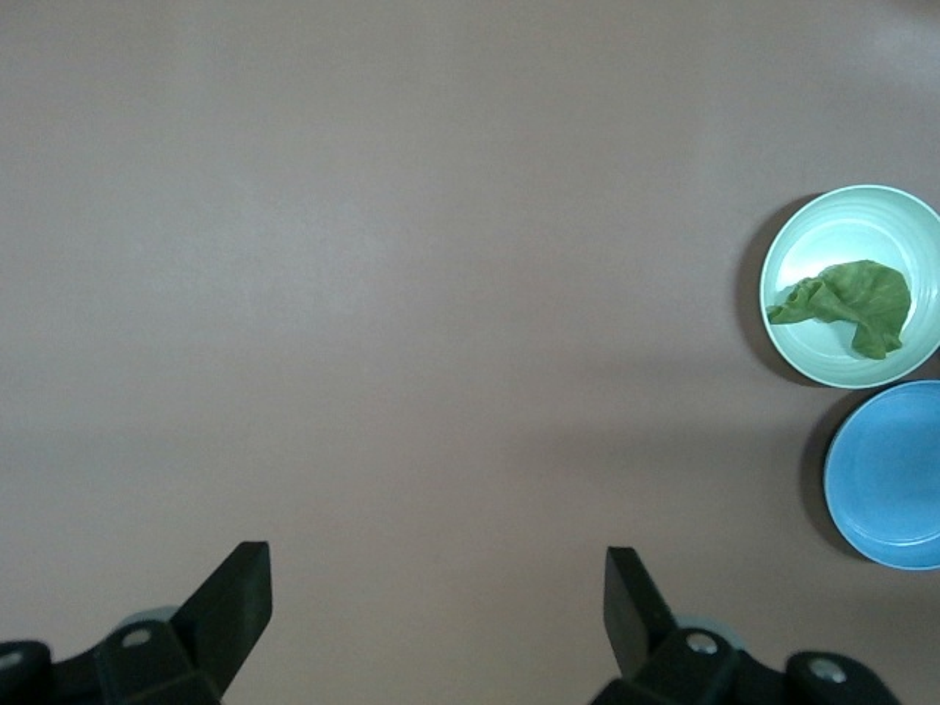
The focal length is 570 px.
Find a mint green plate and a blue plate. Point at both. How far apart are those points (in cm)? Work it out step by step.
Mint green plate: at (879, 223), depth ≈ 56.9 cm
Blue plate: at (883, 463), depth ≈ 59.4 cm
Difference in the image plane ≈ 24.7 cm
Depth difference = 59.4 - 56.9 = 2.5 cm
Total distance = sqrt(difference in the image plane^2 + depth difference^2) = sqrt(24.7^2 + 2.5^2) = 24.8 cm
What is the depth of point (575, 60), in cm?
55.8
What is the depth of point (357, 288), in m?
0.575
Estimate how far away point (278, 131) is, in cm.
56.0
